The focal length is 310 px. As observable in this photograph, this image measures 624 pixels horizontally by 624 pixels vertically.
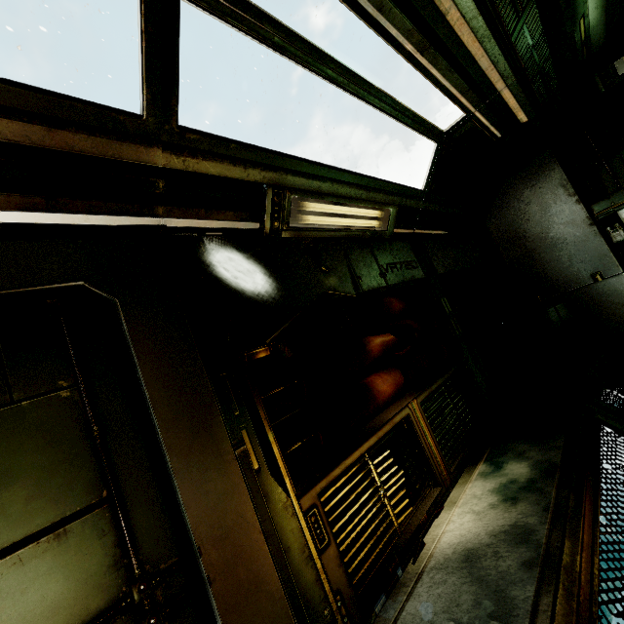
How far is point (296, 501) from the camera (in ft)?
6.16

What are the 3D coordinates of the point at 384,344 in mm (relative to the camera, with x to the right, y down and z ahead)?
(707, 318, 3037)

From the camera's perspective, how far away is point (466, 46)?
2740 mm

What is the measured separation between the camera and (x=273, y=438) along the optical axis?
1936 millimetres

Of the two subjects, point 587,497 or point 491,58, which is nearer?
point 587,497

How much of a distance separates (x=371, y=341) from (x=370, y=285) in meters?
0.68

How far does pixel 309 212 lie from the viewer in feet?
9.35

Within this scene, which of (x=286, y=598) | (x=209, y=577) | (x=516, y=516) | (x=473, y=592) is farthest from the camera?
(x=516, y=516)

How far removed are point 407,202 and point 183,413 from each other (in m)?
3.68

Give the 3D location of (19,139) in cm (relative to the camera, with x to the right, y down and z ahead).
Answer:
(-129, -76, 138)

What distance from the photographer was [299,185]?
2.64 m

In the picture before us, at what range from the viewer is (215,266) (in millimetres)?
2084

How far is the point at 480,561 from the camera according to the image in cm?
203

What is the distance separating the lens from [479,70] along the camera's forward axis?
122 inches

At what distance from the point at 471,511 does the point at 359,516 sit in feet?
3.33

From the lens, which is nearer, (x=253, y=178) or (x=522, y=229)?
(x=253, y=178)

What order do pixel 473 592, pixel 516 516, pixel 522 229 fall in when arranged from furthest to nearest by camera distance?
pixel 522 229 > pixel 516 516 > pixel 473 592

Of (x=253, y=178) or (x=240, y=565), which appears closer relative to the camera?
(x=240, y=565)

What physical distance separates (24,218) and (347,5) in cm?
227

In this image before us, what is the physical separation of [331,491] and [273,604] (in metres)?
0.74

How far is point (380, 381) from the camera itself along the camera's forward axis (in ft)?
9.52

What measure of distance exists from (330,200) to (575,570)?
3048 millimetres

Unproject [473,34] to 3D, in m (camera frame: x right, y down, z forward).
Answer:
(1.37, -2.35, 2.65)
